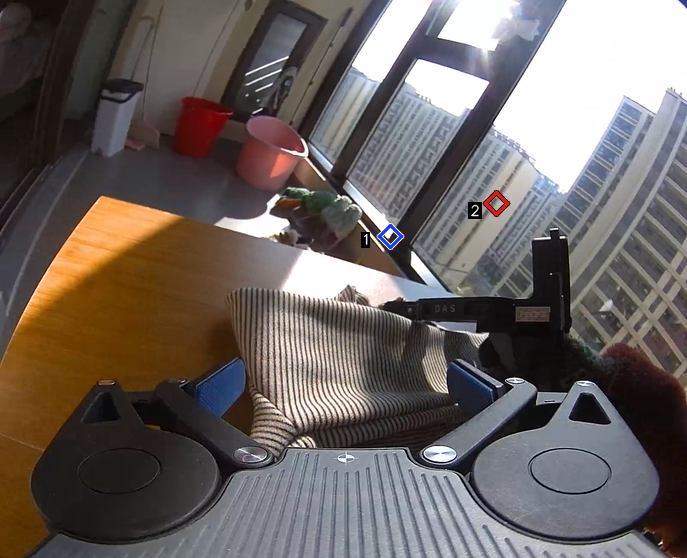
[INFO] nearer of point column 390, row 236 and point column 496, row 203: point column 496, row 203
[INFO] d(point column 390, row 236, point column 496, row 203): 504 mm
